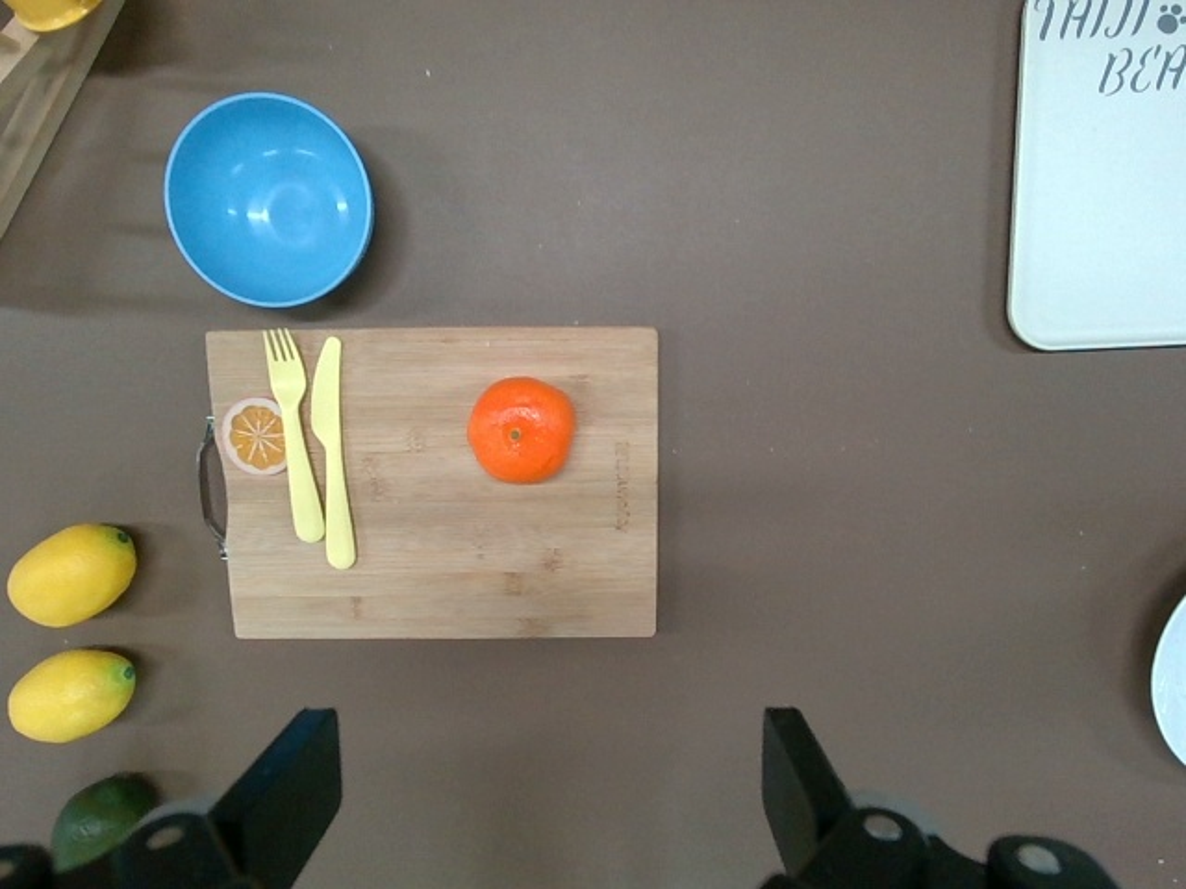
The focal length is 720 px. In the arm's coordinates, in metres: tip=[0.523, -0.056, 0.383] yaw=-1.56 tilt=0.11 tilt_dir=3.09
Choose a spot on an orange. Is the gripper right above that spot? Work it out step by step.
Orange: pixel (521, 421)
Going straight down, the gripper lands at: (587, 435)
Error right in the image ≈ -0.043 m
Error up in the image ≈ 0.020 m
Image right, in the arm's axes = (cos(yaw), sin(yaw)) = (cos(-1.56), sin(-1.56)) = (0.011, -1.000)
Image up, in the arm's axes = (-sin(yaw), cos(yaw)) = (1.000, 0.011)
Move = error right × image right + error up × image up = -0.043 × (0.011, -1.000) + 0.020 × (1.000, 0.011) = (0.020, 0.043) m
New position = tip + move = (0.523, -0.056) + (0.020, 0.043) = (0.543, -0.013) m
Distance to move = √(0.020² + 0.043²) = 0.047 m
Lined up (within 0.02 m)? 0.047 ≥ 0.02, so no
